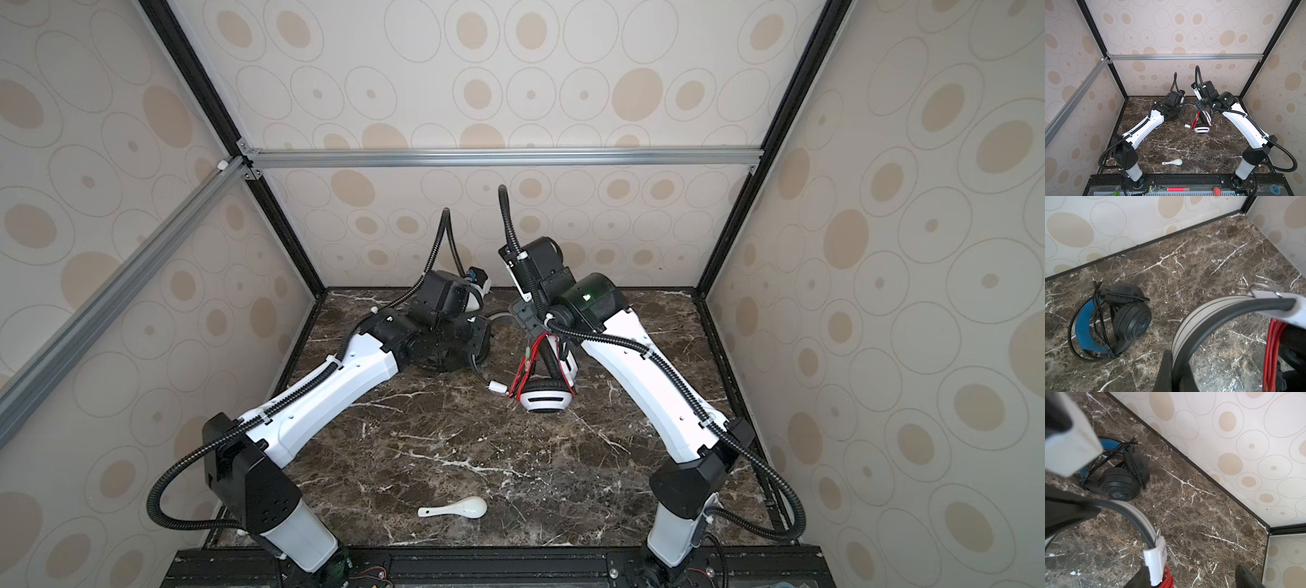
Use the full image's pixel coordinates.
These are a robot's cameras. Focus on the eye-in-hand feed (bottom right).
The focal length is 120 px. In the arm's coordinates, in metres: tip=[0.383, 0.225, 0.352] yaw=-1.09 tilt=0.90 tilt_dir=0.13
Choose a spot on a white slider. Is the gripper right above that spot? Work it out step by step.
White slider: at (1156, 559)
Where the gripper would land: (1149, 556)
Offset right in the image ≈ -0.022 m (measured in the arm's xy plane; from this camera angle, the point appears right of the landing spot)
Offset up in the image ≈ 0.006 m (measured in the arm's xy plane; from this camera angle, the point appears below the landing spot)
Image right, in the arm's axes = (cos(yaw), sin(yaw)) = (cos(-1.09), sin(-1.09)) = (0.462, -0.887)
Image up, in the arm's axes = (-sin(yaw), cos(yaw)) = (0.887, 0.462)
Move = offset right · image right + offset up · image up = -0.022 · (0.462, -0.887) + 0.006 · (0.887, 0.462) = (-0.005, 0.022) m
Goal = tip + move = (0.383, 0.225) + (-0.005, 0.022) = (0.378, 0.247) m
Length of the move = √((-0.005)² + 0.022²) = 0.023 m
Lined up (within 0.02 m)? 0.023 ≥ 0.02, so no
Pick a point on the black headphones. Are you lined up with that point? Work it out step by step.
Black headphones: at (1121, 481)
Where the gripper would land: (1149, 556)
Offset right in the image ≈ -0.097 m
Offset up in the image ≈ 0.171 m
Image right, in the arm's axes = (cos(yaw), sin(yaw)) = (cos(-1.09), sin(-1.09)) = (0.462, -0.887)
Image up, in the arm's axes = (-sin(yaw), cos(yaw)) = (0.887, 0.462)
Move = offset right · image right + offset up · image up = -0.097 · (0.462, -0.887) + 0.171 · (0.887, 0.462) = (0.107, 0.165) m
Goal = tip + move = (0.383, 0.225) + (0.107, 0.165) = (0.490, 0.390) m
Length of the move = √(0.107² + 0.165²) = 0.197 m
Lined up (within 0.02 m)? 0.197 ≥ 0.02, so no
